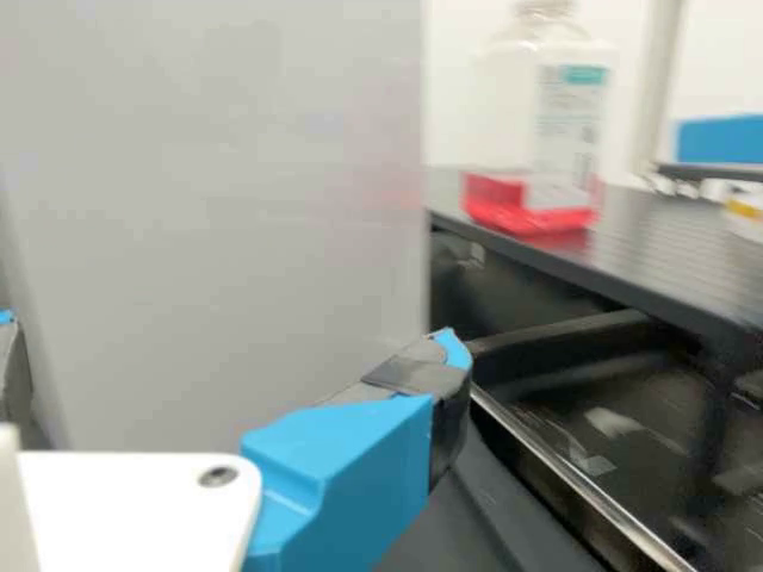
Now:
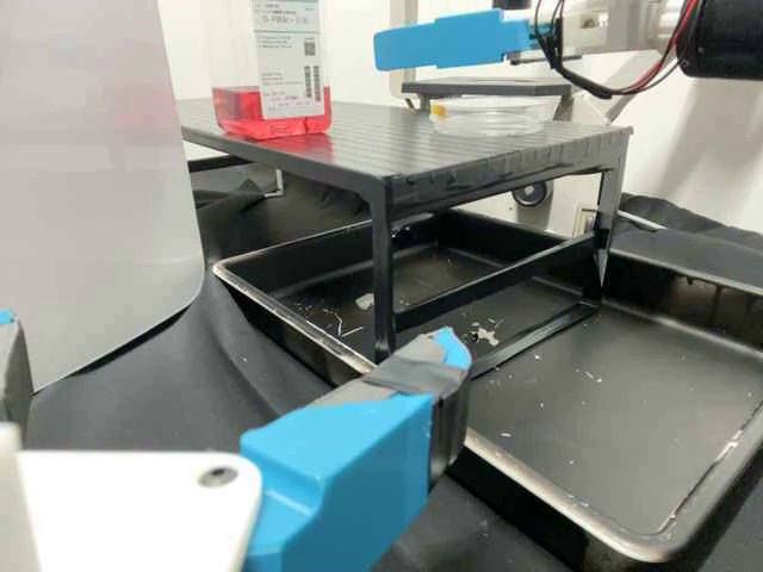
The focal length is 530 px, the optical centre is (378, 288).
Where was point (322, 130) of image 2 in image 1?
[583, 224]
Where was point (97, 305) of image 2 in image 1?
[322, 385]
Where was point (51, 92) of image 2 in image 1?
[323, 175]
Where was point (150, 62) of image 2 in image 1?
[411, 145]
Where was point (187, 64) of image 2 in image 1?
hidden
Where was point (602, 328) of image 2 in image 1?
out of view
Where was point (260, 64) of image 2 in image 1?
[532, 151]
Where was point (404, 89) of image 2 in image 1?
[654, 171]
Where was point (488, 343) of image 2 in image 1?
out of view
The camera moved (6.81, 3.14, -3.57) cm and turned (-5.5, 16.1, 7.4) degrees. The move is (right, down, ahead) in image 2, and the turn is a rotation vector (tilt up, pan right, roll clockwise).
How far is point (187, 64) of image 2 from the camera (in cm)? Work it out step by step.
In image 1: hidden, so can't triangulate
Estimated depth ≈ 95.4 cm
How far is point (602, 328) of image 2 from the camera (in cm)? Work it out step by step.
In image 1: out of view, so can't triangulate
Estimated depth ≈ 43.7 cm
